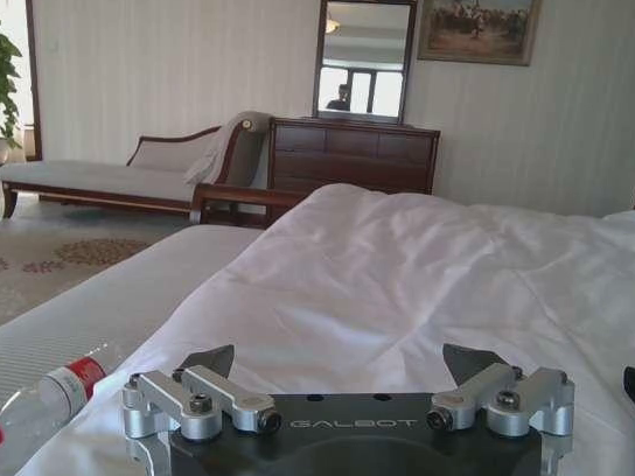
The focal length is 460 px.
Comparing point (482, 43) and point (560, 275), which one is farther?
point (482, 43)

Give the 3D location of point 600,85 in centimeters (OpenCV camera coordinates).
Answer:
(202.6, -109.0, 330.7)

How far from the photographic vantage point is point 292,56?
352.6cm

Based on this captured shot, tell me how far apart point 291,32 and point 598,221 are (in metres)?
2.73

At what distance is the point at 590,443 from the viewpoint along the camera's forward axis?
36.9 cm

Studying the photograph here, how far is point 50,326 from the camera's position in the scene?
0.87 metres

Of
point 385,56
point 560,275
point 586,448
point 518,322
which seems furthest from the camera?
point 385,56

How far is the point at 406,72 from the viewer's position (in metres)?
3.42

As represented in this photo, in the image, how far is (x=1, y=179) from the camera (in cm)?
319.2

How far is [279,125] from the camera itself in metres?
3.19

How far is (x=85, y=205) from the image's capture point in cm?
362.4

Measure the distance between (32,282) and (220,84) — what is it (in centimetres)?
212.5

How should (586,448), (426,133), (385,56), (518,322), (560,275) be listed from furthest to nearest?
1. (385,56)
2. (426,133)
3. (560,275)
4. (518,322)
5. (586,448)

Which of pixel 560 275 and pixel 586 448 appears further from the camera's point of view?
pixel 560 275

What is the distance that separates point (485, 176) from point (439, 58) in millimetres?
942

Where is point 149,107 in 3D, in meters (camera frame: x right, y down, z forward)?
(-1.359, -1.056, 3.744)

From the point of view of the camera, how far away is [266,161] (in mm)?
3487

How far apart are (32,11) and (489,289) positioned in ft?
14.28

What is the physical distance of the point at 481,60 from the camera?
336.3 centimetres

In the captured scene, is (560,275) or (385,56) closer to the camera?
(560,275)

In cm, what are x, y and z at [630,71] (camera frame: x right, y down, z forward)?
(221.0, -117.3, 326.0)

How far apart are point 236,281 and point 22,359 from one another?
1.493ft

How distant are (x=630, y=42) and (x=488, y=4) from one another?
101.6 centimetres
